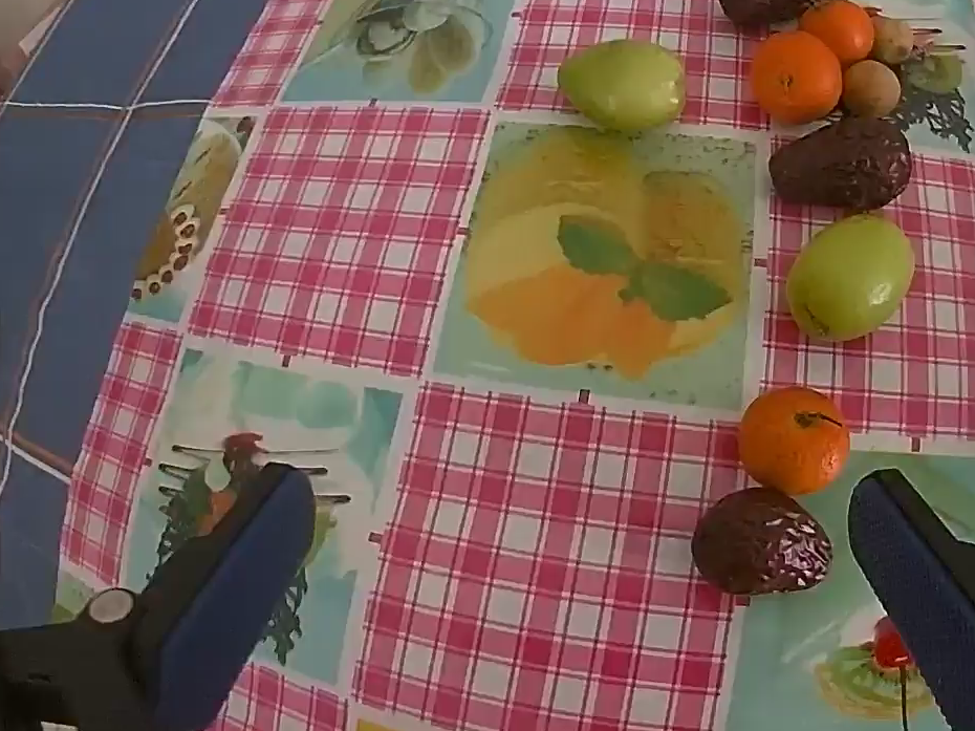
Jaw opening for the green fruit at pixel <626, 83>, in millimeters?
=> It's about 47 mm across.
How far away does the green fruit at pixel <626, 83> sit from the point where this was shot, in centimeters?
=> 24.6 cm.
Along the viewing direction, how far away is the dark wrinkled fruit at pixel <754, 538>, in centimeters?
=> Approximately 17.6 cm.
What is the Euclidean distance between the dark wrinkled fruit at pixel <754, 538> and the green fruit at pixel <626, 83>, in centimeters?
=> ~17.3 cm
